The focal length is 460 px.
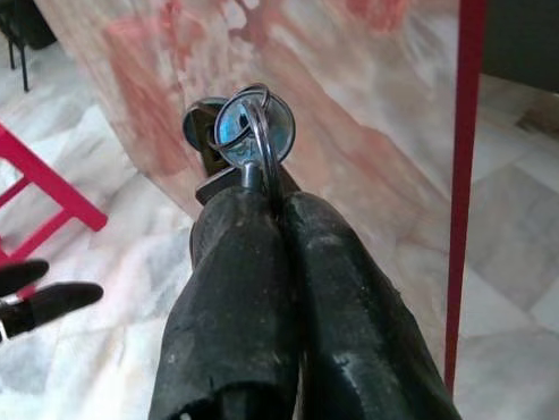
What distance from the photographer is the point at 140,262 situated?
1.190m

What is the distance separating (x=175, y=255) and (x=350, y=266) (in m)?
1.147

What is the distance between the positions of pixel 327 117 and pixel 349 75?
49 millimetres

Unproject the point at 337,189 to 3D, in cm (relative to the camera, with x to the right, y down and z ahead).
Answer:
(4.5, -1.7, 35.7)

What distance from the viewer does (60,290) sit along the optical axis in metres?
0.350

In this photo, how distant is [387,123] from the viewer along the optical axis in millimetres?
259

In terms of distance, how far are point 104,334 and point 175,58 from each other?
2.762 ft

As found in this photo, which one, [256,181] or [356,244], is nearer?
[356,244]

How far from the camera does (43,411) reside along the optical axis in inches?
39.18

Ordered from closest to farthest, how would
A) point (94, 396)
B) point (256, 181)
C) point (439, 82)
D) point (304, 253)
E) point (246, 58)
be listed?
point (304, 253)
point (256, 181)
point (439, 82)
point (246, 58)
point (94, 396)

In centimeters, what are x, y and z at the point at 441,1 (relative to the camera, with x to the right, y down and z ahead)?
(6.6, -8.5, 18.4)

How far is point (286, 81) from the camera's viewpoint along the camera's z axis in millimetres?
312

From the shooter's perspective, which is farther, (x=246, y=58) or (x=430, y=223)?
(x=246, y=58)

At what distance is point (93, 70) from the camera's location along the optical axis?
2.605 ft

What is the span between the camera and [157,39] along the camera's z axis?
446 mm

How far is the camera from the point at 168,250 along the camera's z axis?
46.88 inches

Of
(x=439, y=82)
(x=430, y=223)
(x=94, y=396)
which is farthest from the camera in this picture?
(x=94, y=396)

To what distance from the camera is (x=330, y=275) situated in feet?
0.209

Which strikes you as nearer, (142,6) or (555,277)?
(142,6)

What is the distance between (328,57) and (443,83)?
76mm

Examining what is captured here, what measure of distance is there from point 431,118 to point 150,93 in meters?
0.450

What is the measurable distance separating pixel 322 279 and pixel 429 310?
335mm

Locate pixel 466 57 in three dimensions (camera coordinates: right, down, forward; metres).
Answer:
(0.082, -0.068, 0.201)
